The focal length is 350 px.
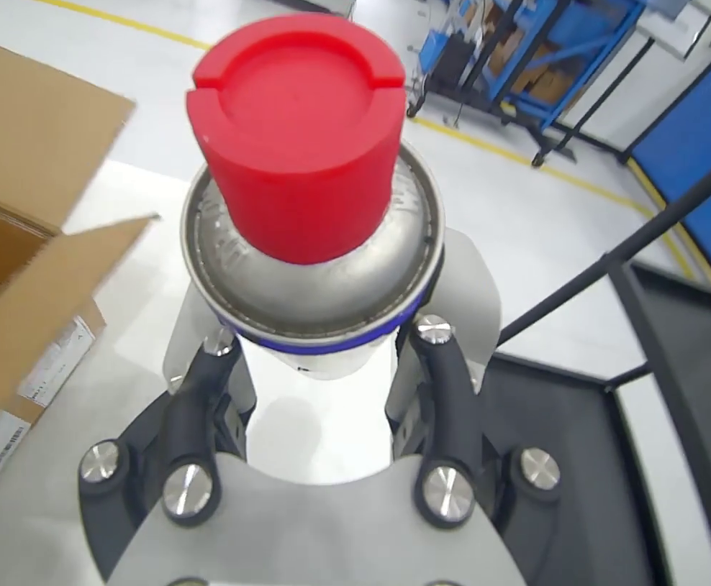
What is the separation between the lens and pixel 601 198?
2.389 metres

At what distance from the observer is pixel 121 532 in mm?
63

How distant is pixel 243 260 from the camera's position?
0.242 feet

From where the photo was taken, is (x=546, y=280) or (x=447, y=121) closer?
(x=546, y=280)

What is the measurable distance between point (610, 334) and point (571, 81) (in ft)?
6.545

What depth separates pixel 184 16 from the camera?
2023 millimetres

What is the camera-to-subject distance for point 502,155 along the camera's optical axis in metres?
2.284

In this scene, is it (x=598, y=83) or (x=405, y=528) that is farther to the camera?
(x=598, y=83)

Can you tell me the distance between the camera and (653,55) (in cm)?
231.8

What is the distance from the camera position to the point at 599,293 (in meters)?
1.741

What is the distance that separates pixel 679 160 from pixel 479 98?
1.597 meters

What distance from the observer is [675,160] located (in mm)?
2455

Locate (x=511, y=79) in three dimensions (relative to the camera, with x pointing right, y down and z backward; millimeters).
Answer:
(1101, -1499, -2265)

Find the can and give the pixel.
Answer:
(307,293)

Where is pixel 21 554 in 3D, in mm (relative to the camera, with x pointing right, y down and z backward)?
(-267, 215, -248)

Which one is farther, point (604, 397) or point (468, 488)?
point (604, 397)

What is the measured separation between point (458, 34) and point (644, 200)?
1.962 m

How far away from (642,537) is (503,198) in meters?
1.689
